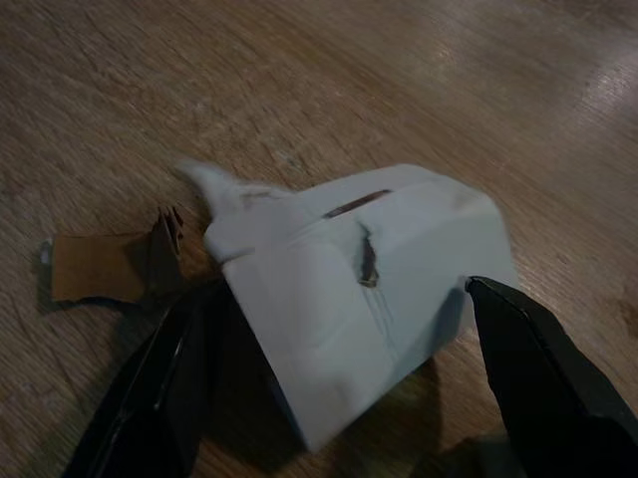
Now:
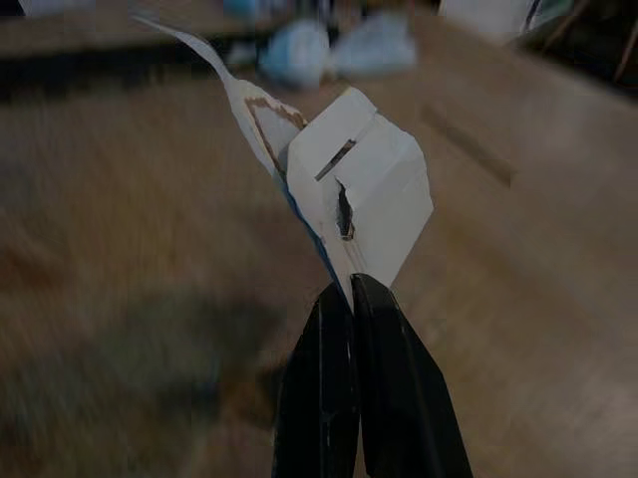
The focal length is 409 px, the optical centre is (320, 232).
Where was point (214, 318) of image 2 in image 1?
out of view
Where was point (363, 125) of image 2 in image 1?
moved
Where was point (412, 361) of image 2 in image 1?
on the gripper
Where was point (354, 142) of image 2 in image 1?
moved
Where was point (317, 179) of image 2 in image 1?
moved
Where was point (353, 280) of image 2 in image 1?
on the gripper
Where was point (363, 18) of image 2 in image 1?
out of view
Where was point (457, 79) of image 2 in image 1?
out of view
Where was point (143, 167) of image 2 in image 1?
out of view
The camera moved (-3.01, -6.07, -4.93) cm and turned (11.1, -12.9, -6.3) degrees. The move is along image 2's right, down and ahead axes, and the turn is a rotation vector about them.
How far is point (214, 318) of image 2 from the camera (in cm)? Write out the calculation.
Same point in image 1: out of view, so can't triangulate
Depth ≈ 18.6 cm
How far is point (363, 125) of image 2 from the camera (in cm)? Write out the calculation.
Same point in image 1: it moved, so can't triangulate
Depth ≈ 14.8 cm
